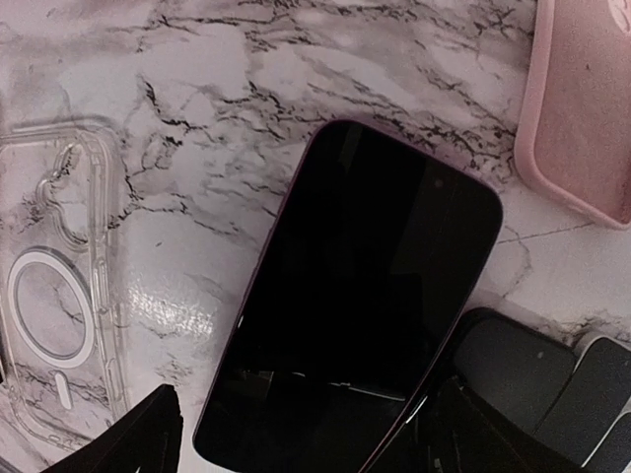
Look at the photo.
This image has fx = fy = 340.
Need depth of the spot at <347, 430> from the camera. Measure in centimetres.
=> Around 11.7 cm
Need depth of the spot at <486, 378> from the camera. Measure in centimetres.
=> Around 11.2 cm
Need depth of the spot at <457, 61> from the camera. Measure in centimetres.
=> Around 10.7 cm
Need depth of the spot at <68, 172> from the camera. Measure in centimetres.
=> Around 11.1 cm
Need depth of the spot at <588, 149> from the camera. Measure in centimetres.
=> Around 11.0 cm
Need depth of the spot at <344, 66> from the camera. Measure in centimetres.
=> Around 10.8 cm
